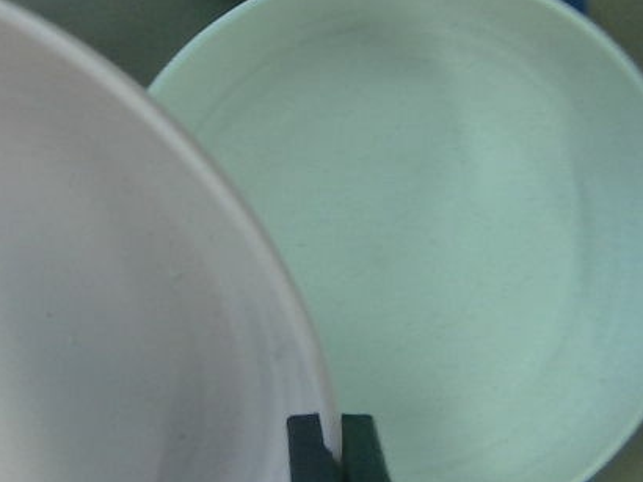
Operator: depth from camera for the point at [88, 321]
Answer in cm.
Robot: 18.6 centimetres
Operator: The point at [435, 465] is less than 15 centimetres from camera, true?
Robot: no
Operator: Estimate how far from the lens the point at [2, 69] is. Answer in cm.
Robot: 16.0 centimetres
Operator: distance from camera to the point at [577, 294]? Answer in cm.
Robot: 26.0 centimetres
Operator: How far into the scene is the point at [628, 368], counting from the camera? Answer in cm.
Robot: 25.7 centimetres
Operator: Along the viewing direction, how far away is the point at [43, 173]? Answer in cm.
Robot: 17.3 centimetres
